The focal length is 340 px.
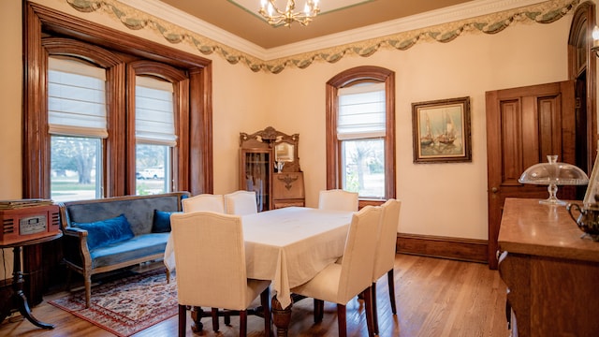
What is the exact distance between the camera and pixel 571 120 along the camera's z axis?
3.46 meters

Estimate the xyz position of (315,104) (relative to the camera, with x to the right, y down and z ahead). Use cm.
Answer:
(26, -103, 541)

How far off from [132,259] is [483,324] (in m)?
3.13

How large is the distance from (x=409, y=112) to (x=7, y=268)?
15.4 ft

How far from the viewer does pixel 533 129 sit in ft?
12.0

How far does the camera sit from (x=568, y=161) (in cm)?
351

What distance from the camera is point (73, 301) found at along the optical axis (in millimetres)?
3037

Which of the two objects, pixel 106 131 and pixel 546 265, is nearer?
pixel 546 265

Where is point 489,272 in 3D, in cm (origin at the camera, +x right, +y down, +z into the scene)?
(211, 116, 375)

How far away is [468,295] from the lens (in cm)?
311

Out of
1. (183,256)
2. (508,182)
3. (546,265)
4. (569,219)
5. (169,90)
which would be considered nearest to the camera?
(546,265)

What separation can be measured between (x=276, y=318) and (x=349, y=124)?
3.63m

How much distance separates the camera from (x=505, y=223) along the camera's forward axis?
1.50 m

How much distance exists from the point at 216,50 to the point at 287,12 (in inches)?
96.4

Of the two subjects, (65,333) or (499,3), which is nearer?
(65,333)

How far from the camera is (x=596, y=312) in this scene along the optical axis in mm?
1072

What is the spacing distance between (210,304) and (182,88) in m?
3.59

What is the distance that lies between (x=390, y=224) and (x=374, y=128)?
256 cm

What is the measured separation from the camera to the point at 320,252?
237 cm

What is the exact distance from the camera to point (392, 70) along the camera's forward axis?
4.73 m

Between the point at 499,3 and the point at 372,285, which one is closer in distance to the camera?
the point at 372,285

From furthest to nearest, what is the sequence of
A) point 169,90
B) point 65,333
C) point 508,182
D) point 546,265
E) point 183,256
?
point 169,90, point 508,182, point 65,333, point 183,256, point 546,265

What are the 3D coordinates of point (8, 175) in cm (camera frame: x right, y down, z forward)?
(-258, 6, 299)
